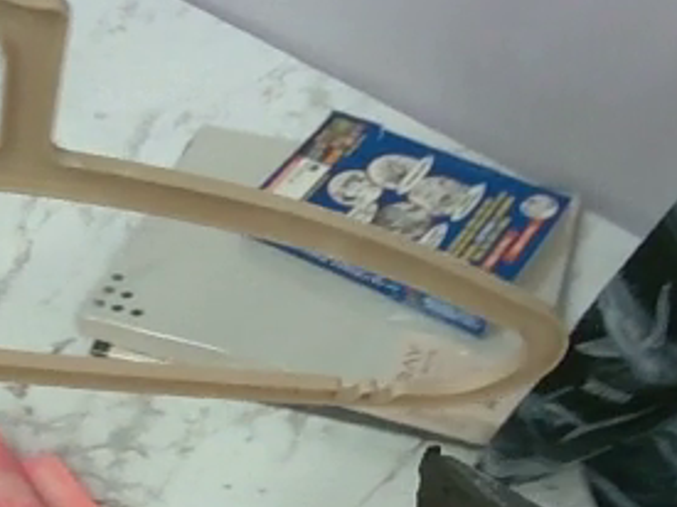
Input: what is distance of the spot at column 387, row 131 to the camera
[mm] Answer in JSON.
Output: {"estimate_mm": 775}
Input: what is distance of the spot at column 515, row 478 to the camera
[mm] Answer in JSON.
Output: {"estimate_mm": 601}
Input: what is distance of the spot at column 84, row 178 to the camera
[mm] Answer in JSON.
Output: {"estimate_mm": 262}
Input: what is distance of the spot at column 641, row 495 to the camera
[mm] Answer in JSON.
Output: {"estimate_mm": 599}
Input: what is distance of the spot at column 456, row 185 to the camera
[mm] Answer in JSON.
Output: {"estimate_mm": 733}
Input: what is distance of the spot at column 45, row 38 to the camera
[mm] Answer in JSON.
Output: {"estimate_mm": 232}
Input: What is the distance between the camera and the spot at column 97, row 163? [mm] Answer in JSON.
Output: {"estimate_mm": 262}
